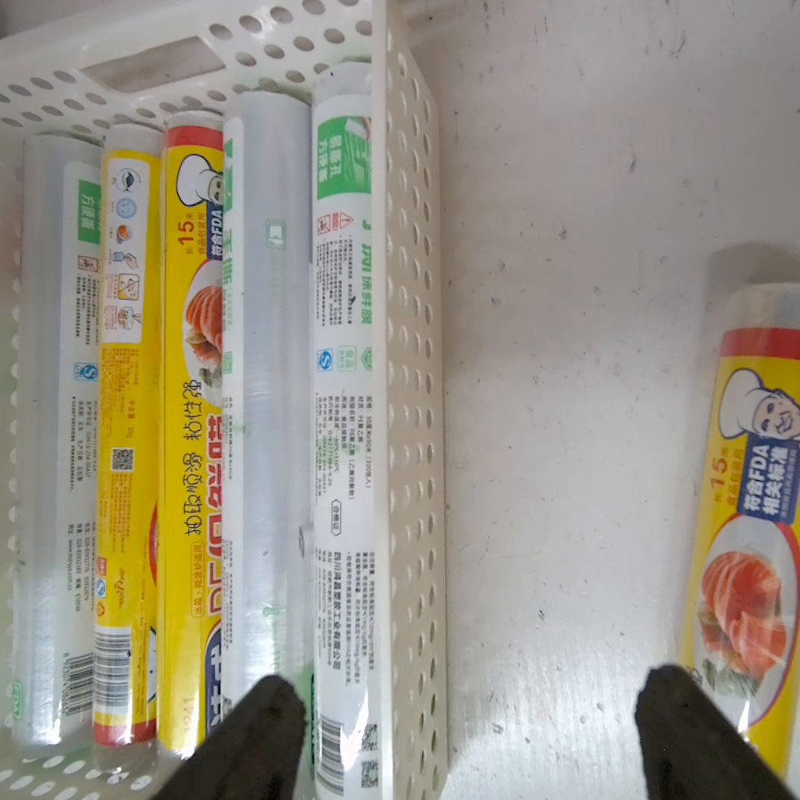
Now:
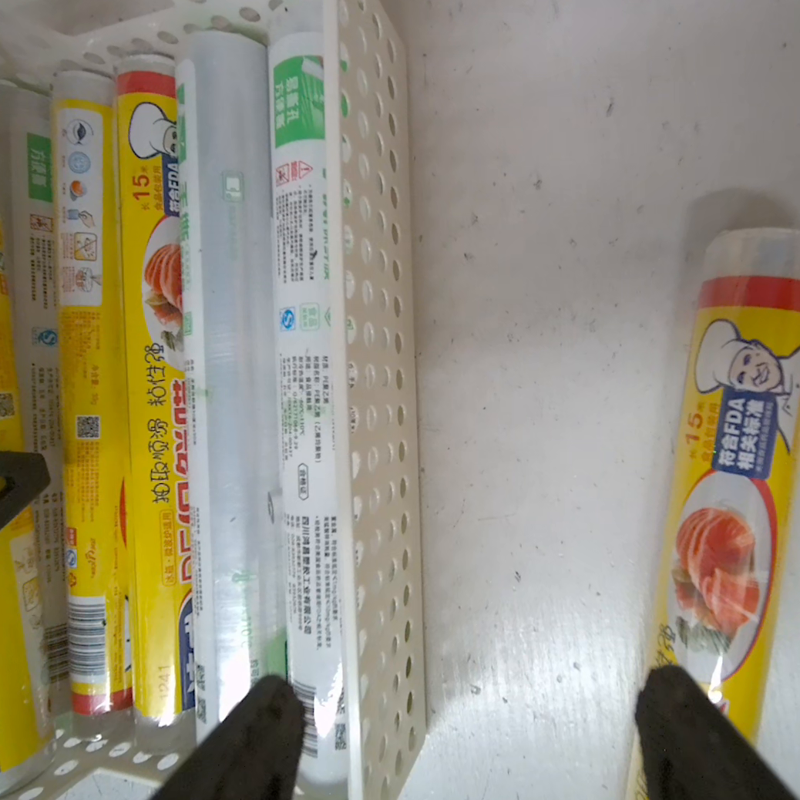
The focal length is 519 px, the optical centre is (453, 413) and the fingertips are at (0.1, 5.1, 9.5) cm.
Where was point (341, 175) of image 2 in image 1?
[384, 228]
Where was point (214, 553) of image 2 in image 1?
[245, 587]
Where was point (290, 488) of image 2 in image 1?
[322, 523]
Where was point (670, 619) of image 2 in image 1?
[697, 661]
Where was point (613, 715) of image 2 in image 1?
[636, 758]
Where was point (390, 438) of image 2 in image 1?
[420, 476]
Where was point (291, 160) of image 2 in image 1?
[332, 211]
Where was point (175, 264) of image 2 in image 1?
[216, 305]
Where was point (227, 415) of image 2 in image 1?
[263, 450]
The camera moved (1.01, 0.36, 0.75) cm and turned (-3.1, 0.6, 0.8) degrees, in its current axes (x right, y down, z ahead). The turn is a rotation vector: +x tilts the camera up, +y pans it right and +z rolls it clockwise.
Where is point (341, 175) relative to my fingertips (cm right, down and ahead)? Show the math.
Same point in image 1: (384, 228)
Lens distortion: small
With the camera's turn undone = (384, 228) rotated by (3.1, -0.6, -0.8) degrees = (374, 196)
Parallax in x = 374 − 341 = 33 px
Pixels from centre = 374 − 453 = -79 px
Depth = (focal length × move right − pixels from centre × move ahead) ÷ parallax = (519 × 1.01 − (-79) × 0.75) ÷ 33 = (524.19 − (-59.25)) ÷ 33 = 583.44 ÷ 33 = 17.7 cm
Right of the camera ≈ -3.9 cm
Down from the camera ≈ -7.6 cm
Offset = (right, down, depth) − fingertips = (-3.9, -7.6, 17.7) − (0.1, 5.1, 9.5) = (-4.0, -12.7, 8.2) cm
Between the fingers? no
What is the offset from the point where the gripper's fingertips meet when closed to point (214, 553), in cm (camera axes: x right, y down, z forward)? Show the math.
Same point in image 1: (245, 587)
Lens distortion: small
With the camera's turn undone = (245, 587) rotated by (3.1, -0.6, -0.8) degrees = (244, 560)
Parallax in x = 244 − 214 = 30 px
Pixels from centre = 244 − 453 = -209 px
Depth = (focal length × move right − pixels from centre × move ahead) ÷ parallax = (519 × 1.01 − (-209) × 0.75) ÷ 30 = (524.19 − (-156.75)) ÷ 30 = 680.94 ÷ 30 = 22.7 cm
Right of the camera ≈ -10.5 cm
Down from the camera ≈ 5.8 cm
Offset = (right, down, depth) − fingertips = (-10.5, 5.8, 22.7) − (0.1, 5.1, 9.5) = (-10.6, 0.7, 13.2) cm
Between the fingers? no
